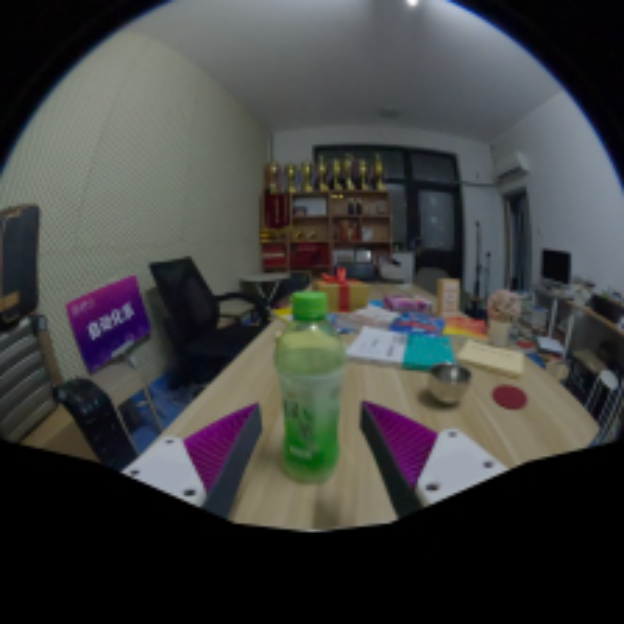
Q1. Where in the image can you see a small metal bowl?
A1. column 447, row 383

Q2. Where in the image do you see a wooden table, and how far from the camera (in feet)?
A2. column 461, row 419, 1.0 feet

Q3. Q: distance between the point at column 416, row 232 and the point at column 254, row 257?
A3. About 7.6 feet

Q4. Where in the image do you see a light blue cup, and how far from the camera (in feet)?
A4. Light blue cup not found

